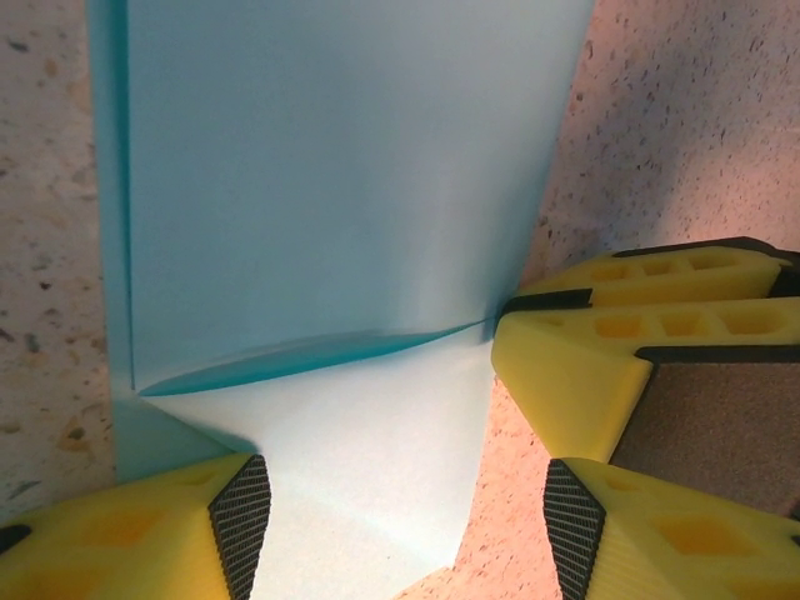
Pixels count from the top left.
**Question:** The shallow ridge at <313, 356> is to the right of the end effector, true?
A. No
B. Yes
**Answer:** A

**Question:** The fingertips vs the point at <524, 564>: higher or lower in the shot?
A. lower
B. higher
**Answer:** B

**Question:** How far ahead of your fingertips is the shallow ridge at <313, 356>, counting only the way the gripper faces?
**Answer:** 1.2 centimetres

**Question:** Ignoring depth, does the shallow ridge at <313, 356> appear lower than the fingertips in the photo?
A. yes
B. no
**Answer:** B

